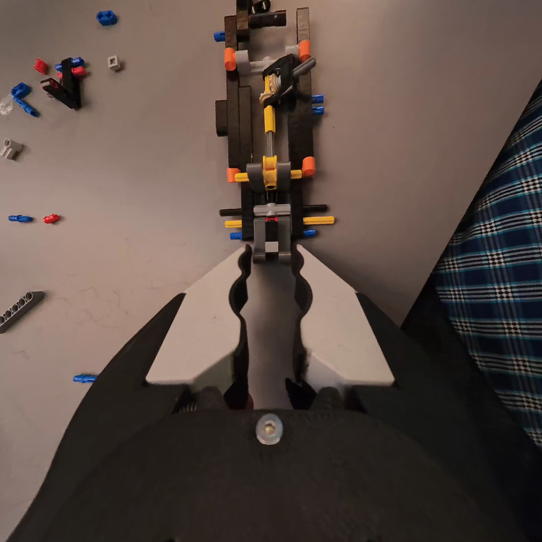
### Checking: how far is the spot at <441, 39> from my camera right now? [centimeters] Roughly is fine. Write numbers in words.
fourteen centimetres

### the depth at the spot at <369, 215>? [centimeters] Roughly is fine. Write numbers in words.
fifteen centimetres

### Compared with the spot at <513, 114>, is the spot at <52, 30> farther from the camera? Return a boolean.
true

### Looking at this photo, what's the depth of the spot at <498, 50>? [centimeters] Roughly is fine. Write numbers in words.
fourteen centimetres

### Quick one: the spot at <324, 440> nearer the lens than the spot at <275, 146>? Return a boolean.
true

### Let me check the distance from the spot at <275, 146> to the spot at <513, 114>. [centimeters] Roughly is fine. Write numbers in words.
fourteen centimetres

